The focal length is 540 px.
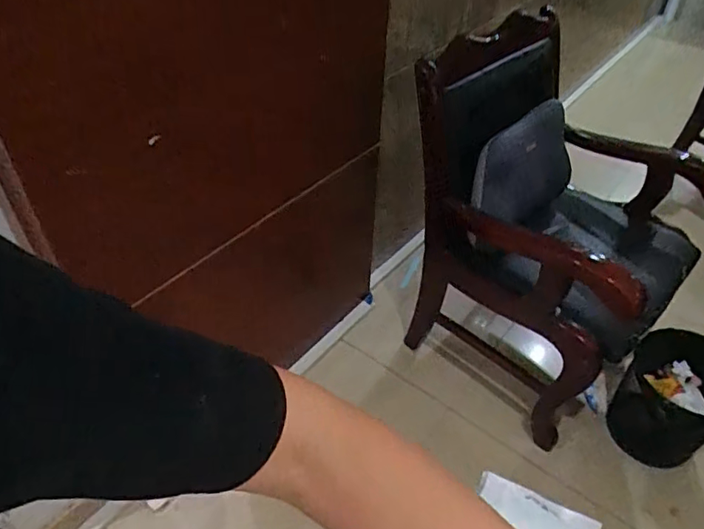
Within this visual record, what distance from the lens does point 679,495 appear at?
1530 mm

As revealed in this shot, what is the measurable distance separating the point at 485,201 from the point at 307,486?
1.220 metres

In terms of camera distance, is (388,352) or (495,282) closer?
(495,282)

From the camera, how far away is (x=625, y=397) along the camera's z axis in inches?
68.20

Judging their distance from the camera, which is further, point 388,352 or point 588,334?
point 388,352

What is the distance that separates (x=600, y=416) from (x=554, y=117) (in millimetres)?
998

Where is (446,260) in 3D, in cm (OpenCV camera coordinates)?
(29.3, -1.2, 168.3)

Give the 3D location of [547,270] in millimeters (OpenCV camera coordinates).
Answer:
(483, 14, 1341)

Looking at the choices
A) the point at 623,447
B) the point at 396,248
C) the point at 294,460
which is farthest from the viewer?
the point at 396,248

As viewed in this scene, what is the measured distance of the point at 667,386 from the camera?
156.6cm

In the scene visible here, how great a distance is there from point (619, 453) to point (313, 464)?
171.1 cm

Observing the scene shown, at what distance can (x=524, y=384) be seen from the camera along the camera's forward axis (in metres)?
1.745

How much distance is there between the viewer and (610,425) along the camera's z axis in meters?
1.765

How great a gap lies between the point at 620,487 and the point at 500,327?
2.214 ft

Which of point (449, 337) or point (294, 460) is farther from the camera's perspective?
point (449, 337)

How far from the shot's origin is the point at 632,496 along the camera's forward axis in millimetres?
1524

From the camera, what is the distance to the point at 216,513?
142.3cm

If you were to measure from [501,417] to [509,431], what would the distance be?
0.050 metres

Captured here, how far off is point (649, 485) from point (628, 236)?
0.723 meters

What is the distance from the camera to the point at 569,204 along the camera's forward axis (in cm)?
167.5

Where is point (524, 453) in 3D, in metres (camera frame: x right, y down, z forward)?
(0.542, 0.593, 1.719)

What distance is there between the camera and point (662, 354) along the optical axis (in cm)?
163.9

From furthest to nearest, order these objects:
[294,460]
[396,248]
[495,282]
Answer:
[396,248] → [495,282] → [294,460]
